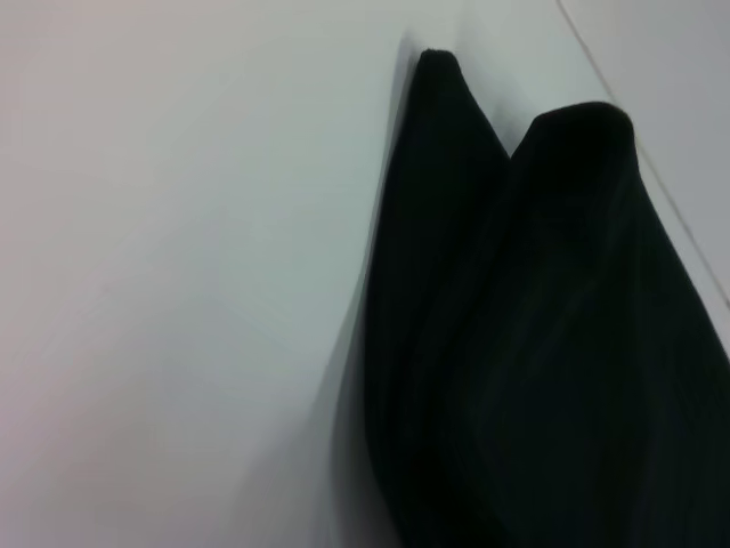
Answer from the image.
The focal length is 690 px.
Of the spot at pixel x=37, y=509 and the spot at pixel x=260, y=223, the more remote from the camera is the spot at pixel x=260, y=223.
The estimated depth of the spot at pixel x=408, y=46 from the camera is 23.9 centimeters.
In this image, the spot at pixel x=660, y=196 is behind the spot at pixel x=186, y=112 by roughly 29.2 centimeters.
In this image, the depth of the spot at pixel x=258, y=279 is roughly 16.7 centimeters.
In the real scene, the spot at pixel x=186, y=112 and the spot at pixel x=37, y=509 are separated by 8.8 centimeters, point to point.
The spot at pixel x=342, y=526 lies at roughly 17.7 centimeters from the camera.
